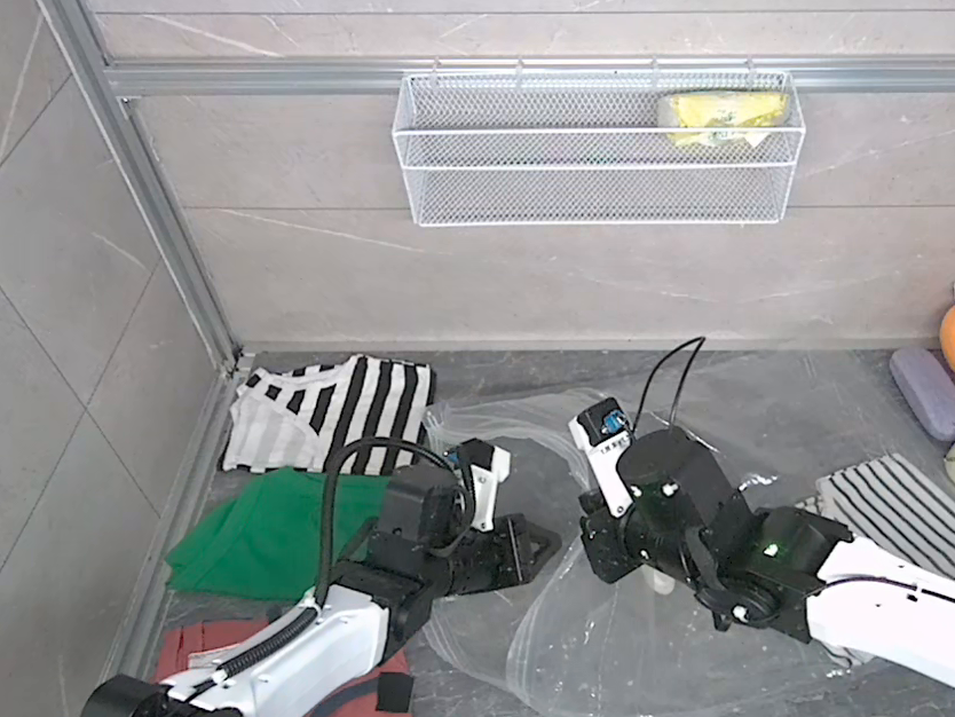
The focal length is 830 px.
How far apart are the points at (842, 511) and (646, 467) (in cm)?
53.3
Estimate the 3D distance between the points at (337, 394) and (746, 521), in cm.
72.7
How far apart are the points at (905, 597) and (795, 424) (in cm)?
62.7
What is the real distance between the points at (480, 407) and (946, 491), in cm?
59.6
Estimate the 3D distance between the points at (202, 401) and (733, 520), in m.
0.93
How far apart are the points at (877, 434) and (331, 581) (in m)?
0.75
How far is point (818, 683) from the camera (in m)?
0.91
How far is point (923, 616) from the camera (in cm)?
50.7
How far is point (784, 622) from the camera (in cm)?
56.4
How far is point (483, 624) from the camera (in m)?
0.95
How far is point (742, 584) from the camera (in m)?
0.57
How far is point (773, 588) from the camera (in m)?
0.55
